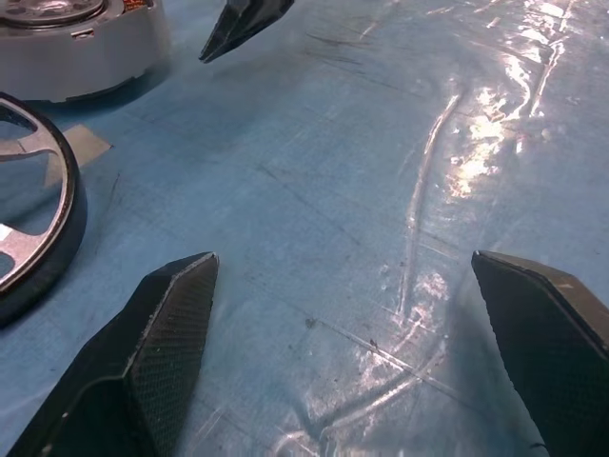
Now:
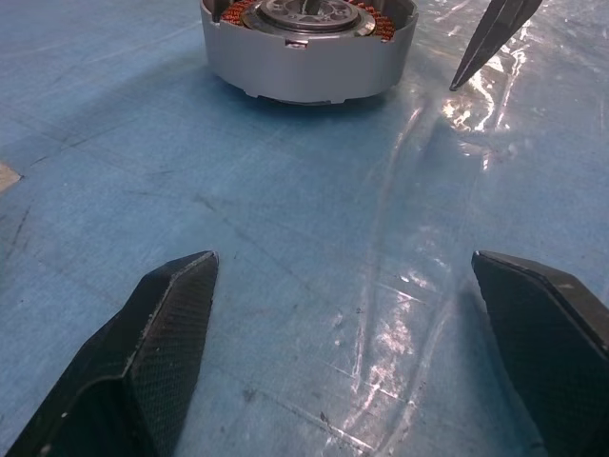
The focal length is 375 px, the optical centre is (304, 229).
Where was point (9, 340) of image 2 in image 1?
[116, 271]
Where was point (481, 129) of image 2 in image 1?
[516, 115]
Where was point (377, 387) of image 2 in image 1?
[417, 323]
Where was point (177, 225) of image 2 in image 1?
[244, 188]
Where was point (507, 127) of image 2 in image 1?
[541, 114]
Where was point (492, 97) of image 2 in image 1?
[528, 86]
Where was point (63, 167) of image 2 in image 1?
[144, 139]
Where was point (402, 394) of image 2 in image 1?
[438, 330]
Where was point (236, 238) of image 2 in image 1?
[295, 201]
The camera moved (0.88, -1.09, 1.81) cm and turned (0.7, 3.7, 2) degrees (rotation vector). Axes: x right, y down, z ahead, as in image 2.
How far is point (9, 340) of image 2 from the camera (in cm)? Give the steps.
In image 1: (116, 271)
Lens distortion: too large to triangulate
Depth: about 9.0 cm
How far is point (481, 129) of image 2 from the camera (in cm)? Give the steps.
In image 1: (516, 115)
Lens distortion: small
Corrected for the turn = (516, 115) rotated by (-0.7, -3.7, -2) degrees = (481, 117)
Shift in y = 117 - 129 = -12 px
Pixels from centre = 117 - 229 = -112 px
Depth = (focal length * move down - pixels from centre * move ahead) / shift = (375 * (-1.09) - (-112) * 1.81) / (-12) = (-408.75 - (-202.72)) / (-12) = -206.03 / (-12) = 17.2 cm
